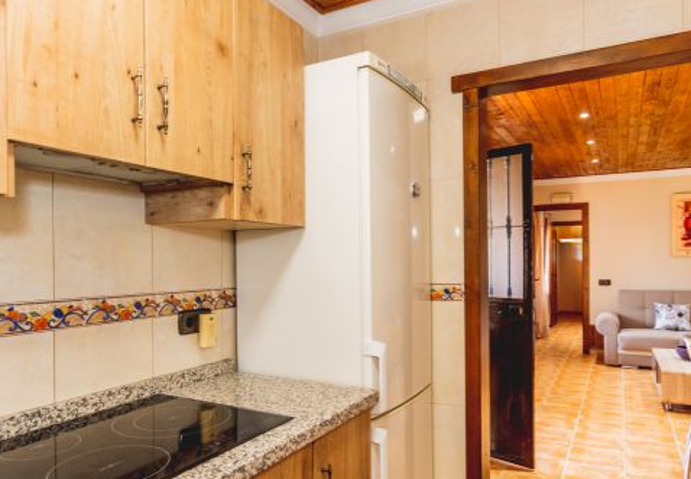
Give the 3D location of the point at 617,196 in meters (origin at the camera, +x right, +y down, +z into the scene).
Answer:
(3.89, -0.61, 6.86)

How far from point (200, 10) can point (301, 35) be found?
501 mm

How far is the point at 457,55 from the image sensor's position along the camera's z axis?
213 centimetres

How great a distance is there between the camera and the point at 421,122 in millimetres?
2045

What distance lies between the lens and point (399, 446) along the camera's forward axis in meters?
1.78

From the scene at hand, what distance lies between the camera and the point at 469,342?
205 cm

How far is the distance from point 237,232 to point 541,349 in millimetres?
6366

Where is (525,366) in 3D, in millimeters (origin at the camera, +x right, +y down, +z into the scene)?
(1157, 819, 3055)

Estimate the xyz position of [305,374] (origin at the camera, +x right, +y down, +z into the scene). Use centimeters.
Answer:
(-14, 49, 175)

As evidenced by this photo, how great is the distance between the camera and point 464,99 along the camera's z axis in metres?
2.10

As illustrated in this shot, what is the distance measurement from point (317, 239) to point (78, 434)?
3.02 feet

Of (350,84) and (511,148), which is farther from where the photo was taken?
(511,148)

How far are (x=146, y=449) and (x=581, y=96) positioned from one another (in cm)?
363

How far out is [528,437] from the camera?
304cm

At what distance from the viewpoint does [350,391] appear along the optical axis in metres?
1.60

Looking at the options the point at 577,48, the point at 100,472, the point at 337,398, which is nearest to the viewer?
the point at 100,472

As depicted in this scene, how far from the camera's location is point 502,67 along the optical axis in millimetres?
2021

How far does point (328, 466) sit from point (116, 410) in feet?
2.18

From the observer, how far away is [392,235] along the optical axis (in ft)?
5.81

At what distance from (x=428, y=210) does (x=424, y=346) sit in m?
0.59

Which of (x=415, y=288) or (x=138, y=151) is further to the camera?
(x=415, y=288)

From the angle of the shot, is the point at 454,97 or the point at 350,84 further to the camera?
the point at 454,97

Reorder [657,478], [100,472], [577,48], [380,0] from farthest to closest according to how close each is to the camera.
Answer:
[657,478]
[380,0]
[577,48]
[100,472]
